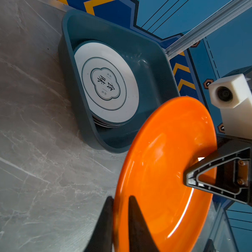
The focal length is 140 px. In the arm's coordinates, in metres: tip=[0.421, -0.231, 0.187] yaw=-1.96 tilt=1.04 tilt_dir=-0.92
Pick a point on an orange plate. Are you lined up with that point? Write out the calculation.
Orange plate: pixel (160, 174)
Spot straight below the gripper: (45, 193)
Error right in the picture ≈ 0.051 m
Error up in the picture ≈ 0.020 m
Picture right, in the arm's axes = (cos(yaw), sin(yaw)) = (cos(-1.96), sin(-1.96)) = (-0.379, -0.925)
Picture up, in the arm's axes = (-sin(yaw), cos(yaw)) = (0.925, -0.379)
Move = error right × picture right + error up × picture up = 0.051 × (-0.379, -0.925) + 0.020 × (0.925, -0.379) = (-0.001, -0.055) m
Target = tip + move = (0.421, -0.231) + (-0.001, -0.055) = (0.420, -0.286) m
Length of the move = √((-0.001)² + (-0.055)²) = 0.055 m
Lined up (within 0.02 m)? 0.055 ≥ 0.02, so no
